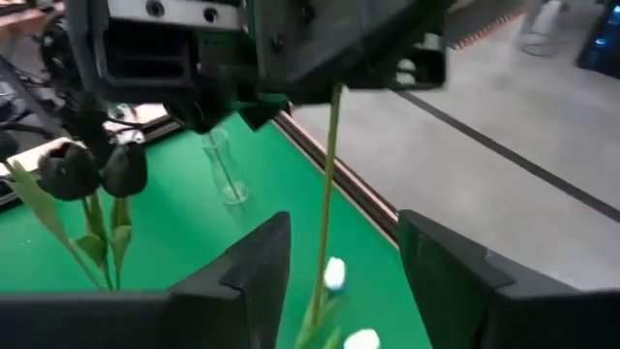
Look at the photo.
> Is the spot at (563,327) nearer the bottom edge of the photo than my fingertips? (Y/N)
Y.
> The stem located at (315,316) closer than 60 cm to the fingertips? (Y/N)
Y
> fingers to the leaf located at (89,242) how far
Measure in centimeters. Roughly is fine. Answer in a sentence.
From the end effector fingertips to the leaf located at (89,242) it is 29 cm.
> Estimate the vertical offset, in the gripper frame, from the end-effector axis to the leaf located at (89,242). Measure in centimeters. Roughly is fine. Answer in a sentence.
The up/down move of the end effector in its own frame that lines it up with the leaf located at (89,242) is 11 cm down.
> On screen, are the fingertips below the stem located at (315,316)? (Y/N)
N.
